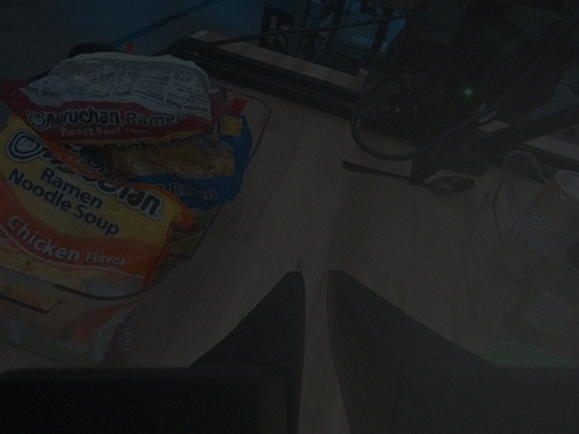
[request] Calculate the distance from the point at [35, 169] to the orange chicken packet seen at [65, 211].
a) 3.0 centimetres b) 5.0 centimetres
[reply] a)
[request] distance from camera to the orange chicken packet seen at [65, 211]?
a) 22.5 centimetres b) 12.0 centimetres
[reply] a)
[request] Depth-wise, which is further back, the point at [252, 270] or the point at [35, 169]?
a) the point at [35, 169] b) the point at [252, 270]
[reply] b)
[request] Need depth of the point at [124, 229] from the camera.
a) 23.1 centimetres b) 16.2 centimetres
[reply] a)
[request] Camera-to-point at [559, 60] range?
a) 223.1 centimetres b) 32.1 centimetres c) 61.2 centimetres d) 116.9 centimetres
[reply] b)
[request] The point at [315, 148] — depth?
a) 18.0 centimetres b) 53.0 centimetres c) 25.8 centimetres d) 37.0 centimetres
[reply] b)
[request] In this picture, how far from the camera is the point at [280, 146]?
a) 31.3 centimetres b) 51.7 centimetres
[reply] b)
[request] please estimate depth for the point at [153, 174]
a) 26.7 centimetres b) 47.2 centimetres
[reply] a)
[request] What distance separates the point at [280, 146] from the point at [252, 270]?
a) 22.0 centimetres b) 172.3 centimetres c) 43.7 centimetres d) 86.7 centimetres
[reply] a)
